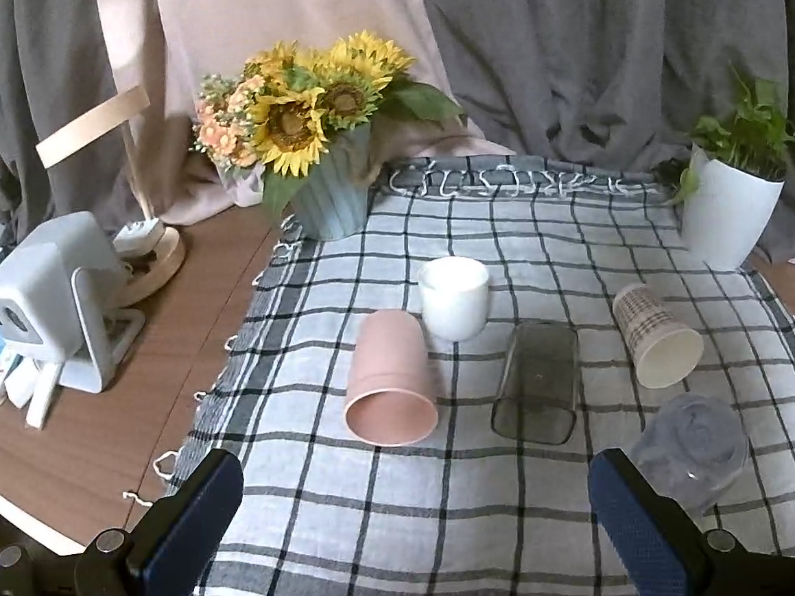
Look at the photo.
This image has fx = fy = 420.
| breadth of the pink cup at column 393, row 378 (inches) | 3 |
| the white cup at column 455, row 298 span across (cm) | 6 |
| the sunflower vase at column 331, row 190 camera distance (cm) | 51 |
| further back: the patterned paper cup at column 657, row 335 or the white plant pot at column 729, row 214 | white plant pot |
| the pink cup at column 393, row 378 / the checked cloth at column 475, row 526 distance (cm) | 13 |
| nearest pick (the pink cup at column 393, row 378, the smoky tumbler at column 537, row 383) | pink cup |
